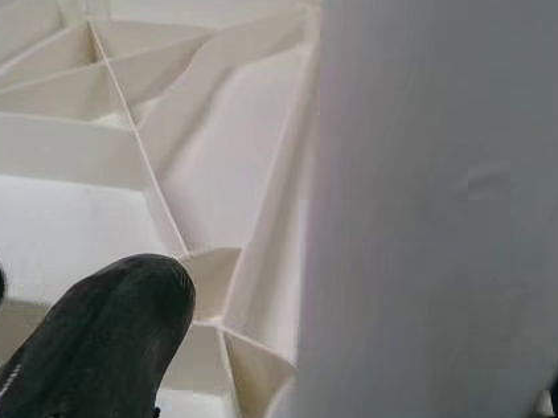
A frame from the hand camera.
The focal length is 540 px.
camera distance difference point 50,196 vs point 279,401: 7.5 in
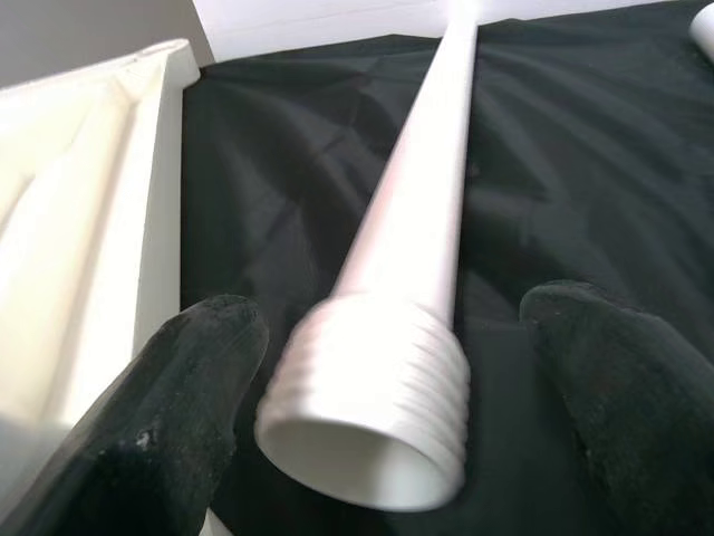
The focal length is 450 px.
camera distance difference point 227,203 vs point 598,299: 6.9 in
